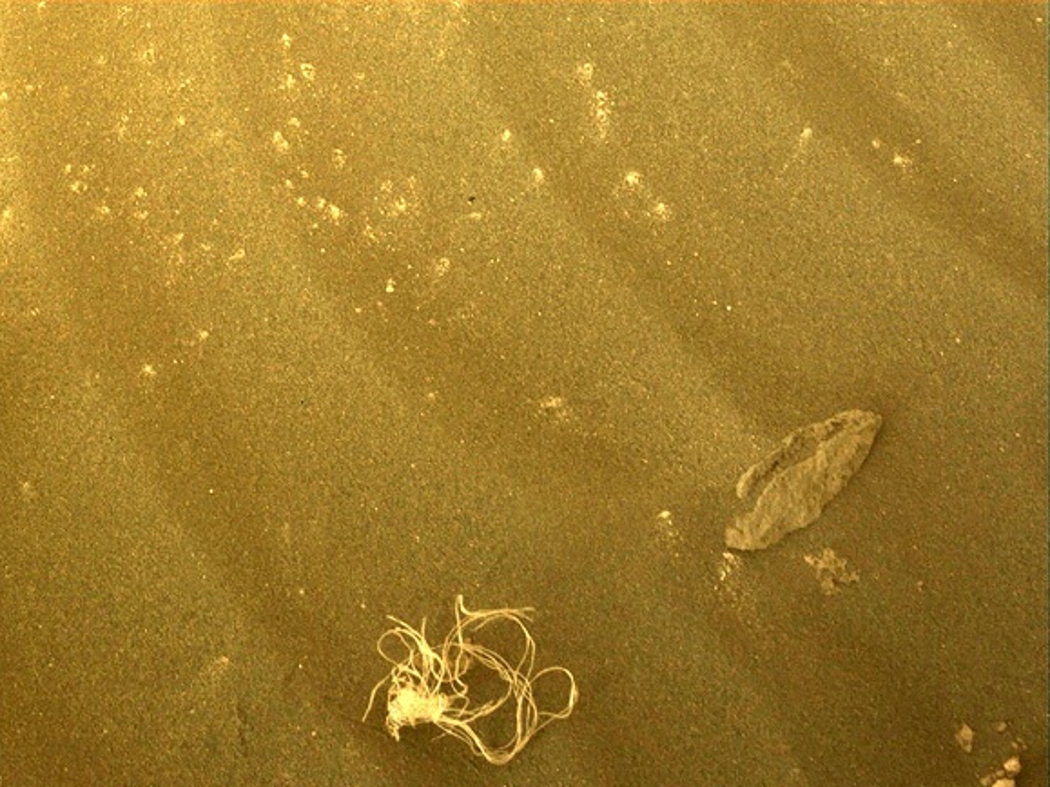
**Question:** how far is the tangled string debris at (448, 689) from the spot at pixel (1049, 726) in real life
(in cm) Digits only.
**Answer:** 45

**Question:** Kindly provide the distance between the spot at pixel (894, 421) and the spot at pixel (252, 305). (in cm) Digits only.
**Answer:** 52

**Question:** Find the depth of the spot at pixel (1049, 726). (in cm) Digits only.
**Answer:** 157

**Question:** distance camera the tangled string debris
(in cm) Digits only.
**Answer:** 157

